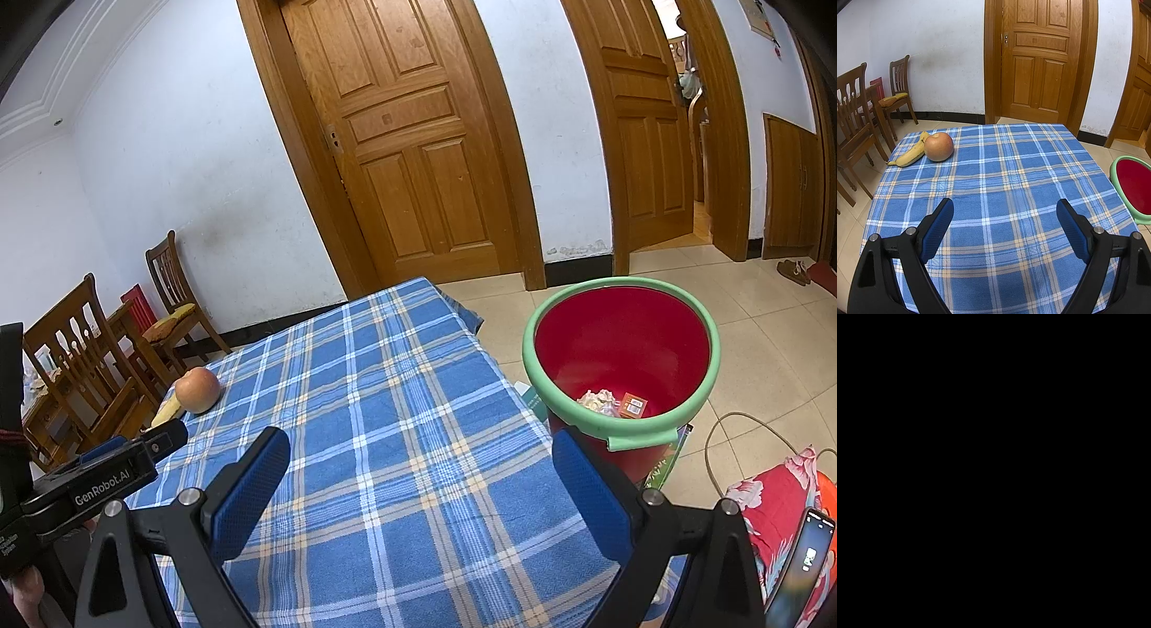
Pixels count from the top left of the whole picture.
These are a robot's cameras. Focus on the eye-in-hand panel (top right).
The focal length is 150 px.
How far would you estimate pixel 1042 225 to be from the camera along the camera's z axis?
0.711 ft

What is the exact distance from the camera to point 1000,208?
246mm

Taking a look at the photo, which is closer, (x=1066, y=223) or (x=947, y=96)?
(x=1066, y=223)

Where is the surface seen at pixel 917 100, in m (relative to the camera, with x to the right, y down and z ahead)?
(-0.986, -0.721, 1.627)

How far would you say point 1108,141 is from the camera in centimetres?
121.6

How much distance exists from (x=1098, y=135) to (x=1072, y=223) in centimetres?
156.0

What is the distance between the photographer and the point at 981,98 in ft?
4.647

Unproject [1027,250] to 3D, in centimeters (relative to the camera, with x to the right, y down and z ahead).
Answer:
(4.8, 13.9, 18.5)

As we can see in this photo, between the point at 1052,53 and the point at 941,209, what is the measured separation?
5.091ft

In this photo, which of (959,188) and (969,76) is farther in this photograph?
(969,76)

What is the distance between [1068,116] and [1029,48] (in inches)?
32.08

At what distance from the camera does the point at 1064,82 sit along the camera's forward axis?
1229 millimetres

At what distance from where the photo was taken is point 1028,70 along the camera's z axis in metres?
1.297

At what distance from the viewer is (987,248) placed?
0.628 feet

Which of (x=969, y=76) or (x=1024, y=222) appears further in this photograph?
(x=969, y=76)

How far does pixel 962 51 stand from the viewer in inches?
44.71

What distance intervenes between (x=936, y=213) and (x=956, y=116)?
1.675 m
